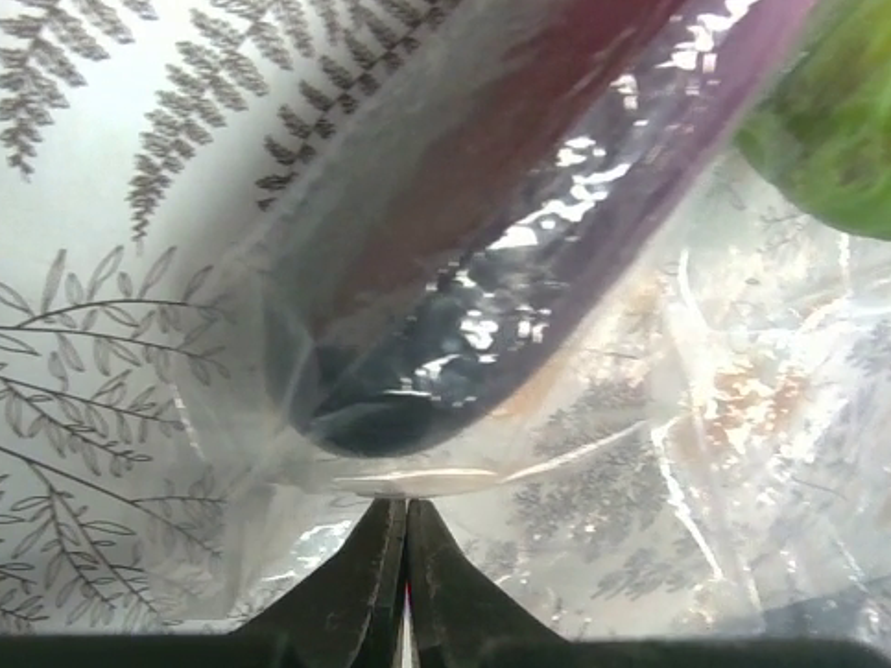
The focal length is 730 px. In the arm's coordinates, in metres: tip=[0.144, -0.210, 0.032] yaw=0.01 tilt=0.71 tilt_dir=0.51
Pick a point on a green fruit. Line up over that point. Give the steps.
Green fruit: pixel (888, 130)
Spot straight below the gripper: (360, 475)
Error right in the picture ≈ 0.082 m
Error up in the picture ≈ 0.072 m
Picture right, in the arm's axes = (cos(yaw), sin(yaw)) = (cos(0.01), sin(0.01)) = (1.000, 0.010)
Picture up, in the arm's axes = (-sin(yaw), cos(yaw)) = (-0.010, 1.000)
Move = error right * picture right + error up * picture up = 0.082 * (1.000, 0.010) + 0.072 * (-0.010, 1.000) = (0.081, 0.073) m
Goal = tip + move = (0.144, -0.210) + (0.081, 0.073) = (0.225, -0.137) m
Length of the move = sqrt(0.081^2 + 0.073^2) = 0.109 m
Lined up before moving (within 0.02 m)? 0.109 >= 0.02, so no
